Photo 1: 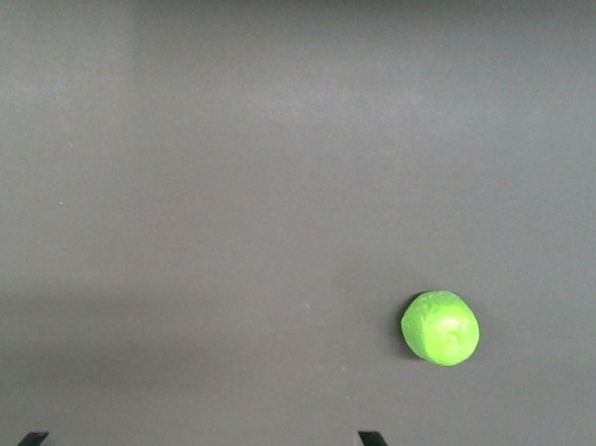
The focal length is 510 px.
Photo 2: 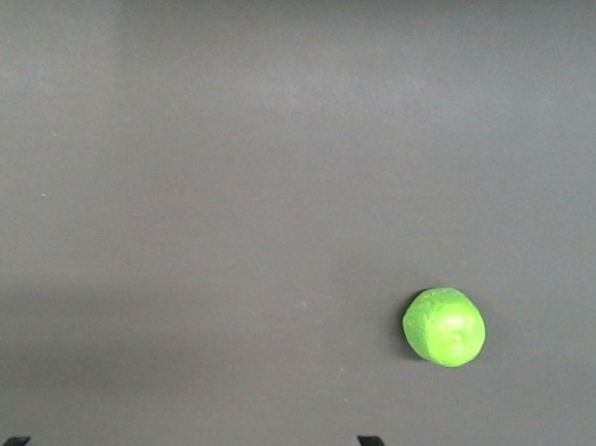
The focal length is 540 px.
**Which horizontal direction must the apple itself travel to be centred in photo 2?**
left

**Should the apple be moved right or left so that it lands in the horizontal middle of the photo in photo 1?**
left

